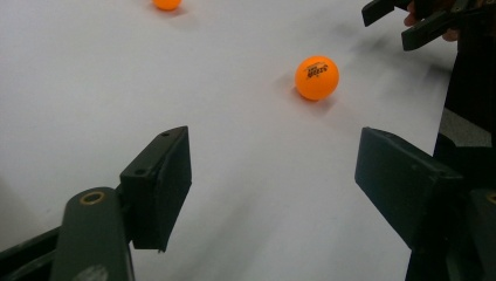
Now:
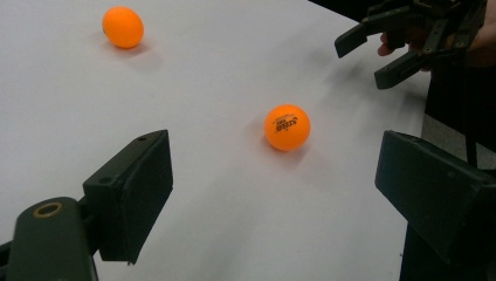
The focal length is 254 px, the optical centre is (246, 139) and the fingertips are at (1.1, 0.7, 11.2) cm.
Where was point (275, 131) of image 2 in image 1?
[306, 77]
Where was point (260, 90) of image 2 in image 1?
[289, 51]
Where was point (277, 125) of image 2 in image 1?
[309, 72]
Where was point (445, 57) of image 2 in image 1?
[474, 16]
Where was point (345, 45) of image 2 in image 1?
[373, 12]
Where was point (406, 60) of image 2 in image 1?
[435, 19]
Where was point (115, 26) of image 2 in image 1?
out of view
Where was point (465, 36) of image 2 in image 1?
out of view
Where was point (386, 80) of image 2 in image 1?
[413, 41]
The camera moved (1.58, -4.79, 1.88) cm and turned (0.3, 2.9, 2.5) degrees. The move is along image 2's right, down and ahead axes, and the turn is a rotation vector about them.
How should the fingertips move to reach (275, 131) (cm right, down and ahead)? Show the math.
Match in image 1: (306, 77)
Lens distortion: small
Corrected for the turn = (306, 77) rotated by (-0.3, -2.9, -2.5) degrees = (290, 77)
Shift in y = 77 - 131 = -54 px
Pixels from centre = 77 - 139 = -62 px
Depth = (focal length × move down - pixels from centre × move ahead) / shift = (254 × (-4.79) - (-62) × 1.88) / (-54) = (-1216.66 - (-116.56)) / (-54) = -1100.1 / (-54) = 20.4 cm
Right of the camera = (x - centre x) × depth / focal length = (275 - 246) × 20.4 / 254 = 2.3 cm
Down from the camera = (y - centre y) × depth / focal length = (131 - 139) × 20.4 / 254 = -0.6 cm
Offset = (right, down, depth) - fingertips = (2.3, -0.6, 20.4) - (1.1, 0.7, 11.2) = (1.2, -1.3, 9.2) cm
Is that point where the fingertips would close? no
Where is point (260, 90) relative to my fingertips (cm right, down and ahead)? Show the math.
Match in image 1: (289, 51)
Lens distortion: small
Corrected for the turn = (289, 51) rotated by (-0.3, -2.9, -2.5) degrees = (272, 52)
Shift in y = 52 - 90 = -38 px
Pixels from centre = 52 - 139 = -87 px
Depth = (focal length × move down - pixels from centre × move ahead) / shift = (254 × (-4.79) - (-87) × 1.88) / (-38) = (-1216.66 - (-163.56)) / (-38) = -1053.1 / (-38) = 27.7 cm
Right of the camera = (x - centre x) × depth / focal length = (260 - 246) × 27.7 / 254 = 1.5 cm
Down from the camera = (y - centre y) × depth / focal length = (90 - 139) × 27.7 / 254 = -5.3 cm
Offset = (right, down, depth) - fingertips = (1.5, -5.3, 27.7) - (1.1, 0.7, 11.2) = (0.4, -6.0, 16.5) cm
Is that point where the fingertips would close? no
